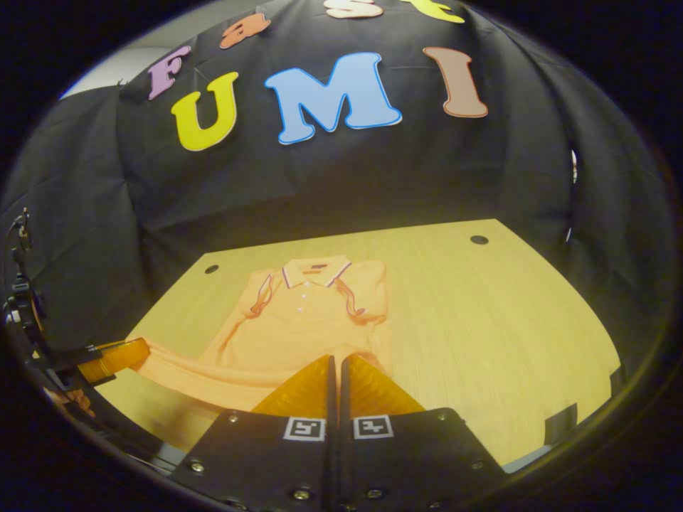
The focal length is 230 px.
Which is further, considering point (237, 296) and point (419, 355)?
point (237, 296)

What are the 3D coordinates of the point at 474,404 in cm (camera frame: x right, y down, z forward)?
(18.5, 22.7, 20.3)

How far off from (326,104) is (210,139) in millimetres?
397

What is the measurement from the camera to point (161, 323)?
0.449m

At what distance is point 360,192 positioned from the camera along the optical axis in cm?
65.6

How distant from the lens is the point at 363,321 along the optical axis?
0.396 meters

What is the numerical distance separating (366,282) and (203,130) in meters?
0.756

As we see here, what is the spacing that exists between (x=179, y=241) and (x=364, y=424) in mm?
1049

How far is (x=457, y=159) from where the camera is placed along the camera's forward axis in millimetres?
552

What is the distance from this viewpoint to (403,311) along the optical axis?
0.405 m

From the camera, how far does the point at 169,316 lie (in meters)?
0.479

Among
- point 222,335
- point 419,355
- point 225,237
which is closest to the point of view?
point 419,355

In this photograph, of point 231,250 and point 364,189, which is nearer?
point 364,189

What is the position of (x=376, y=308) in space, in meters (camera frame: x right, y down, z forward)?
(0.063, 0.106, 0.390)

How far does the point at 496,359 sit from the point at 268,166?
770 mm

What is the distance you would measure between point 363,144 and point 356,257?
1.179 feet

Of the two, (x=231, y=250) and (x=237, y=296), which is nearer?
(x=237, y=296)

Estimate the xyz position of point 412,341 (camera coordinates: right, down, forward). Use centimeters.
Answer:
(11.7, 15.8, 33.6)

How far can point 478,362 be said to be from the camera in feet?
0.869

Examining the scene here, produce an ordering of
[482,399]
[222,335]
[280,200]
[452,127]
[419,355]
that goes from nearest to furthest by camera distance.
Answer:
[482,399]
[419,355]
[222,335]
[452,127]
[280,200]

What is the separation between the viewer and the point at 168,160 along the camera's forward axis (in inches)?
23.57

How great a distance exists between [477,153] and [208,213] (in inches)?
37.04

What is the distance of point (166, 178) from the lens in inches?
25.32
